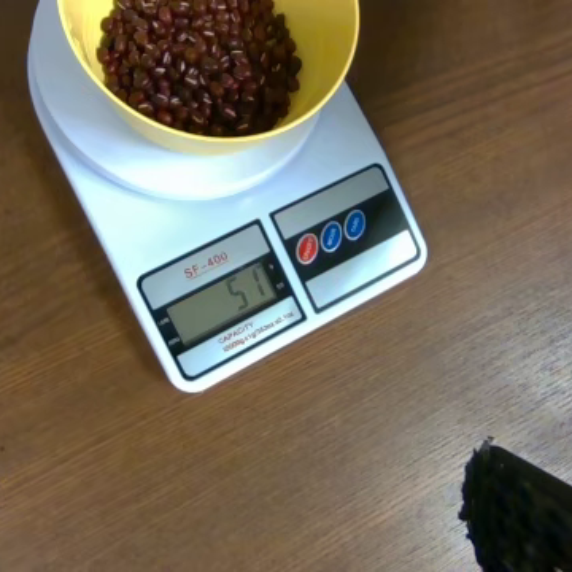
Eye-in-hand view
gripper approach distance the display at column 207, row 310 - 148 mm.
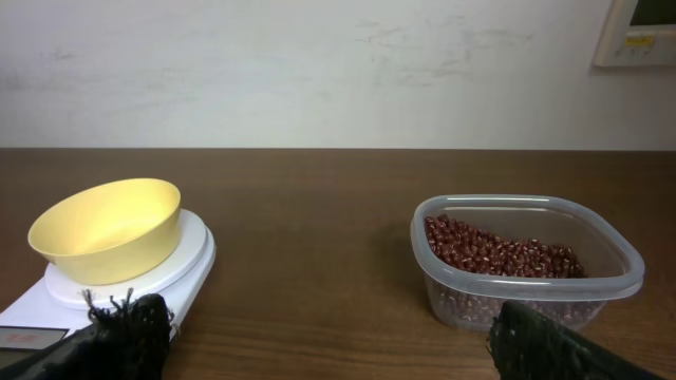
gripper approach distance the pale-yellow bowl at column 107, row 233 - 220 mm.
